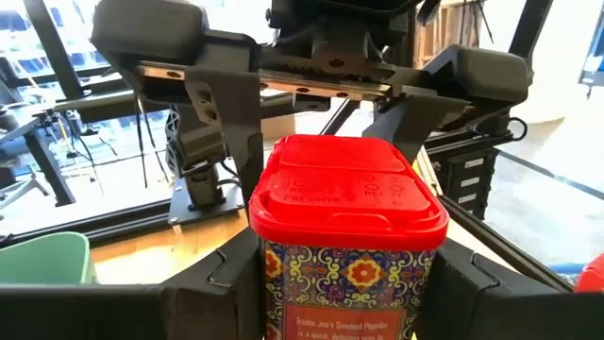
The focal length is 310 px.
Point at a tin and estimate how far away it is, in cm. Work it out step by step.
Location: (349, 217)
Endpoints: (260, 237), (445, 237)
Size in pixels = 445 - 260 = 185 px
Physical size ≈ 4.1 cm
Distance from the camera = focal length * physical size / size in pixels = 310 * 4.1 / 185 = 6.9 cm
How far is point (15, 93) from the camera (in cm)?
245.9
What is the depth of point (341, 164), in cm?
8.9
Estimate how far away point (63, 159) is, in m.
1.881
